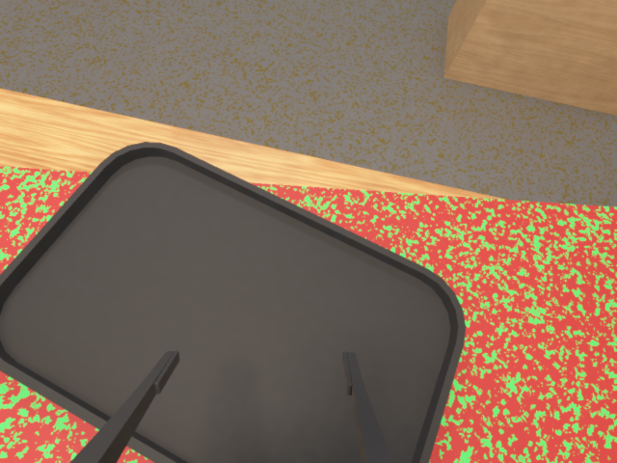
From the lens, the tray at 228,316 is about 0.267 m away.
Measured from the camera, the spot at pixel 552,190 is 1.439 m away.
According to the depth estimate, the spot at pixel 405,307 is 0.281 m from the camera.
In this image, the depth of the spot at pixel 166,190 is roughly 0.303 m.
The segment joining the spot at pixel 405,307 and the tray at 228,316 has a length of 0.135 m.
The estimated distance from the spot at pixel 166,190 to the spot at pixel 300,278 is 0.134 m.
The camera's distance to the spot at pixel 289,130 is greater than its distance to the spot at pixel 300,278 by 1.164 m.
